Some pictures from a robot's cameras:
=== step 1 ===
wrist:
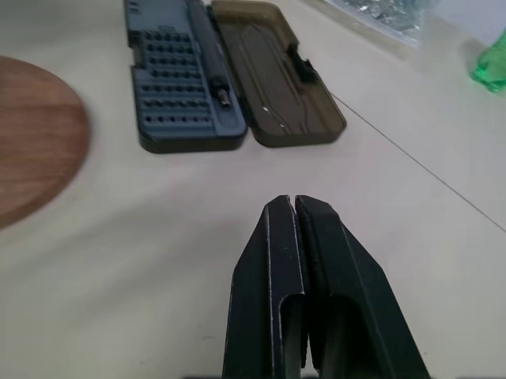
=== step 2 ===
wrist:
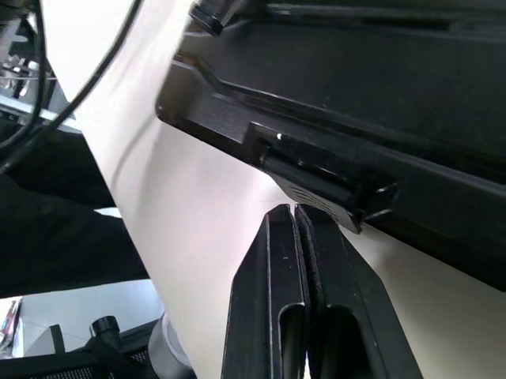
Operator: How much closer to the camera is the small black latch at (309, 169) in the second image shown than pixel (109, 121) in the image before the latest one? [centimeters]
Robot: 14.0
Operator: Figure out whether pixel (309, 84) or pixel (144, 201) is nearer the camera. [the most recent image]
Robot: pixel (309, 84)
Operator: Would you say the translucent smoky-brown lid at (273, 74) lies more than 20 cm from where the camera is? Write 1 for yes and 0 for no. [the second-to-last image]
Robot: 1
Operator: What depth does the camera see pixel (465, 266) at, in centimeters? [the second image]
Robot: 6.4
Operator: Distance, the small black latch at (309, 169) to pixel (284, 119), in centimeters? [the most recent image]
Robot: 1.5
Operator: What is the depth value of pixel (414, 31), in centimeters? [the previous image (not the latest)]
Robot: 43.1
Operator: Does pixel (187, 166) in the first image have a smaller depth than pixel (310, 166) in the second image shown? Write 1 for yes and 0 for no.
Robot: 0
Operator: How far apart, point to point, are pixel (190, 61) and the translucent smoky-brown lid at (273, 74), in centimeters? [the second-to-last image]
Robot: 8.7
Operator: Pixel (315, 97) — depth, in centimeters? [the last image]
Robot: 7.9
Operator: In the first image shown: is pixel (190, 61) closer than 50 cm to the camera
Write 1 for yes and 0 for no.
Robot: 1
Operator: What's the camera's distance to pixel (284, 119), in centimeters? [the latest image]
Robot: 8.3
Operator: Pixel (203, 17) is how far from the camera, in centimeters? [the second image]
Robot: 9.7
